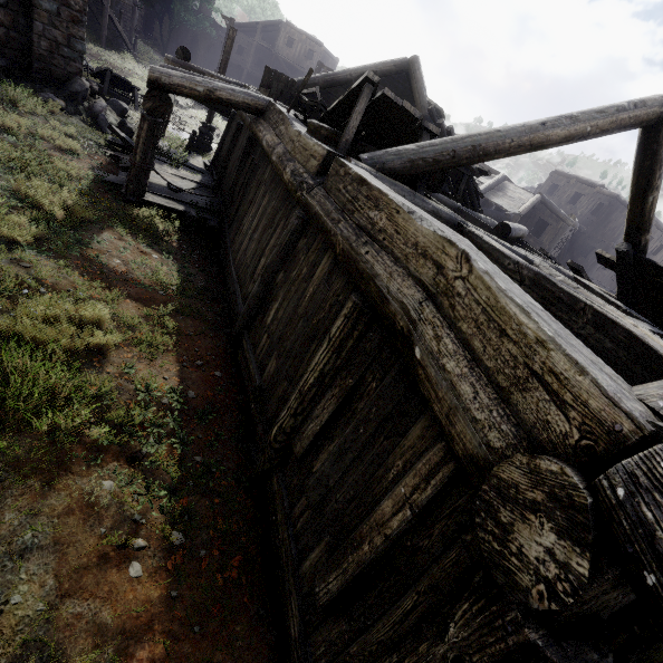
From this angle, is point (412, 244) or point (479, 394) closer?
point (479, 394)

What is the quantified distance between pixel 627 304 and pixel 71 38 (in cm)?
1760

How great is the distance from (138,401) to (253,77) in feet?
176

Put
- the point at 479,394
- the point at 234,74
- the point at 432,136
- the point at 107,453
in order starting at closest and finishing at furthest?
1. the point at 479,394
2. the point at 107,453
3. the point at 432,136
4. the point at 234,74

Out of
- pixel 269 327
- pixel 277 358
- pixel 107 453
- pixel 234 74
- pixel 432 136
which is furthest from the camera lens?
pixel 234 74

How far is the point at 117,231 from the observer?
7.20 metres

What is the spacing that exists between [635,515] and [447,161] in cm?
500

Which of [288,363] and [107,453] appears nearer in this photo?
[107,453]

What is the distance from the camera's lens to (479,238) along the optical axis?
5160 millimetres

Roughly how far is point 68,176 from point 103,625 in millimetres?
8451

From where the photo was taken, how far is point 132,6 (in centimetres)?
3242

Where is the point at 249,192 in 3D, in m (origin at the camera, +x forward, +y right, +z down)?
(7.91, -1.80, -3.05)

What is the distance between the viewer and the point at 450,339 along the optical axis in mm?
2297

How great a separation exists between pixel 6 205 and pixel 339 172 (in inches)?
219

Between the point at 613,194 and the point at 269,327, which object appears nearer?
the point at 269,327

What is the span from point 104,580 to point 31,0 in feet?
49.3

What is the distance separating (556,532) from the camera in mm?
1446

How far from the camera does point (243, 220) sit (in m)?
7.73

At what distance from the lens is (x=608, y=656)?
1525 millimetres

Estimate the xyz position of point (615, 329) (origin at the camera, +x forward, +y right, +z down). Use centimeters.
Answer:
(350, 281, -2)

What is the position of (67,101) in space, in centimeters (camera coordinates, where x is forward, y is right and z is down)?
(1161, -840, -733)

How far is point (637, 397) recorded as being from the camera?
164 cm

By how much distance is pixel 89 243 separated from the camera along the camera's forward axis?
625 cm
